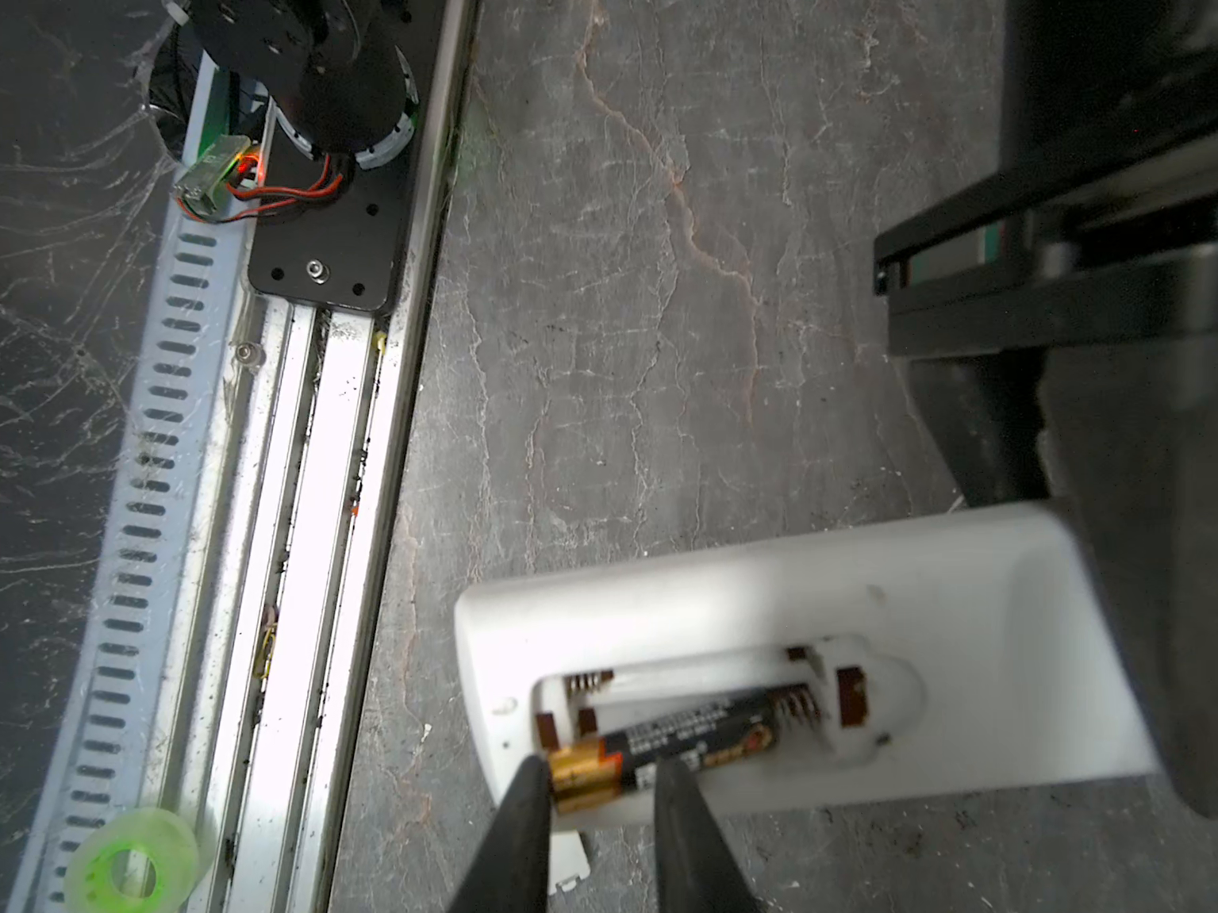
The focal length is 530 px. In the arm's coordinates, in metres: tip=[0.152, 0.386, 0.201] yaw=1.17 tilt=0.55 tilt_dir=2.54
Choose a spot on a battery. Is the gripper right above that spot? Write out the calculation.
Battery: at (724, 731)
Spot straight below the gripper: (597, 775)
Error right in the image ≈ 0.023 m
Error up in the image ≈ 0.007 m
Image right, in the arm's axes = (cos(yaw), sin(yaw)) = (cos(1.17), sin(1.17)) = (0.390, 0.921)
Image up, in the arm's axes = (-sin(yaw), cos(yaw)) = (-0.921, 0.390)
Move = error right × image right + error up × image up = 0.023 × (0.390, 0.921) + 0.007 × (-0.921, 0.390) = (0.003, 0.024) m
Goal = tip + move = (0.152, 0.386) + (0.003, 0.024) = (0.155, 0.410) m
Length of the move = √(0.003² + 0.024²) = 0.024 m
Lined up (within 0.02 m)? 0.024 ≥ 0.02, so no
